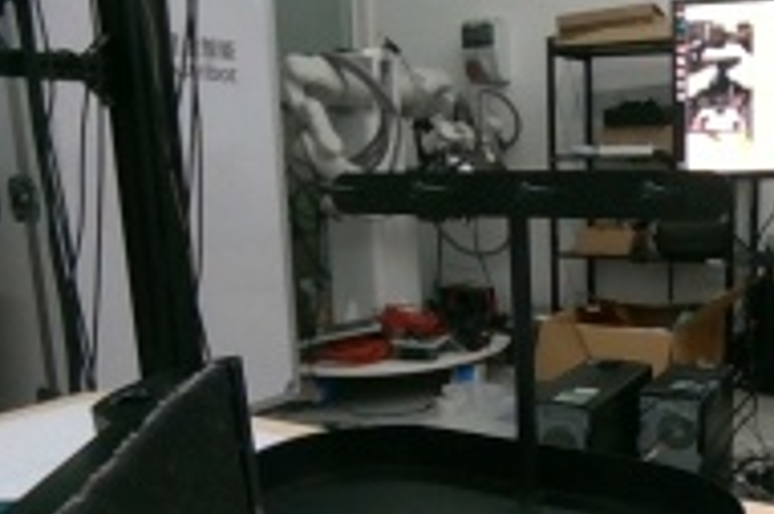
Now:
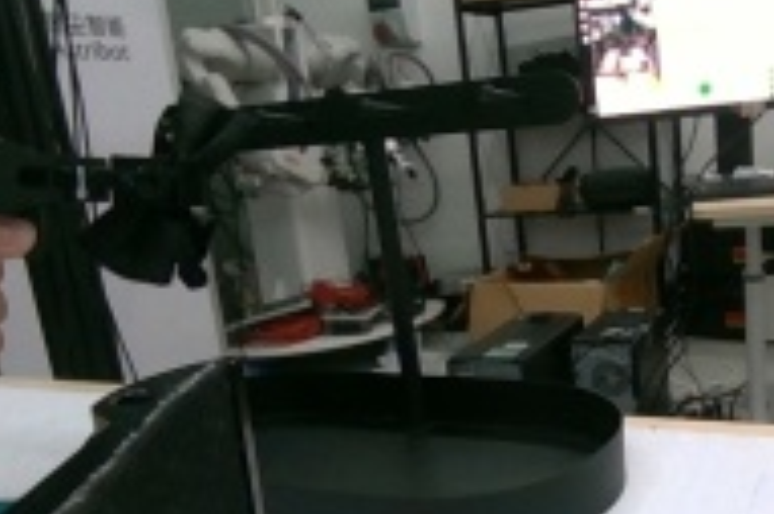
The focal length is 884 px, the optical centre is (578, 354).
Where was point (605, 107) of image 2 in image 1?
[694, 163]
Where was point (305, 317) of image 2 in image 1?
[375, 340]
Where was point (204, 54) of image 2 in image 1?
[304, 80]
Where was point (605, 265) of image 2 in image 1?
[674, 314]
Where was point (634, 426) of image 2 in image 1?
out of view
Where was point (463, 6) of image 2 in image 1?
[556, 49]
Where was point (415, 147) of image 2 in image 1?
hidden
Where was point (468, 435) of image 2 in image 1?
[578, 507]
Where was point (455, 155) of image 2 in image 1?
hidden
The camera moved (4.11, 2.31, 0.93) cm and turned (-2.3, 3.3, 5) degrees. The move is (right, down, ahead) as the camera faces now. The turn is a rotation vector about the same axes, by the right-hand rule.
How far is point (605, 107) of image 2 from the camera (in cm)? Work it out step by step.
Match in image 1: (694, 163)
Lens distortion: small
Without the rotation = (694, 163) rotated by (2.3, -3.3, -5) degrees = (625, 119)
Shift in x = 625 − 605 = 20 px
Pixels from centre = 625 − 578 = 47 px
Depth = (focal length × move right − pixels from centre × move ahead) ÷ shift = (884 × 4.11 − 47 × 0.93) ÷ 20 = (3633.24 − 43.71) ÷ 20 = 3589.53 ÷ 20 = 179.5 cm
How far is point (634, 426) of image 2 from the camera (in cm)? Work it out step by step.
Match in image 1: out of view, so can't triangulate
Depth by eye ≈ 50.4 cm
